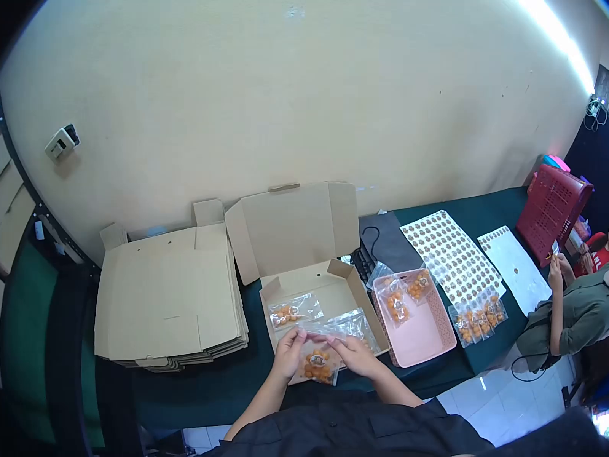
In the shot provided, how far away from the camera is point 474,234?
36.86 inches

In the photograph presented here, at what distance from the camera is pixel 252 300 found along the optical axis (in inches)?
29.87

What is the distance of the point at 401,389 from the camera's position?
0.339 meters

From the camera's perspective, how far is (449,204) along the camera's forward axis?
1.069 m

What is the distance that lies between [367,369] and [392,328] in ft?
1.227

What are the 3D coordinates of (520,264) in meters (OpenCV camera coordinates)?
(1.102, 0.182, 0.804)

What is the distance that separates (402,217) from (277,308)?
669 millimetres

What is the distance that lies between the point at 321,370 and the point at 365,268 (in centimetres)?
45.9

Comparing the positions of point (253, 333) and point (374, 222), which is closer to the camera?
point (253, 333)

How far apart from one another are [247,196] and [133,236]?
46.3cm

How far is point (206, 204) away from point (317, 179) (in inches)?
15.02

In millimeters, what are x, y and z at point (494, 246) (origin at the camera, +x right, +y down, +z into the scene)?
(968, 87, 901)

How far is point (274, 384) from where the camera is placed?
370mm

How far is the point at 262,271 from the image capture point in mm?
843

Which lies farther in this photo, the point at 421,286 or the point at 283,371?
the point at 421,286

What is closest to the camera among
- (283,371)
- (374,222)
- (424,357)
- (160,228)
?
(283,371)

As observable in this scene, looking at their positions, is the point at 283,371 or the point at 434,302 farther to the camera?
the point at 434,302

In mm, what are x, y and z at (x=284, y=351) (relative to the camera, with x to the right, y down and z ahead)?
(-42, 238, 407)

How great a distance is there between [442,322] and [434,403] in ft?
1.648

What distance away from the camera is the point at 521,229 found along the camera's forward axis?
0.966 m

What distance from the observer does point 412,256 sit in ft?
2.748

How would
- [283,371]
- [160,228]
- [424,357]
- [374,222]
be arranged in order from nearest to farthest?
[283,371], [424,357], [160,228], [374,222]

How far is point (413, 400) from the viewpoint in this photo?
1.060ft
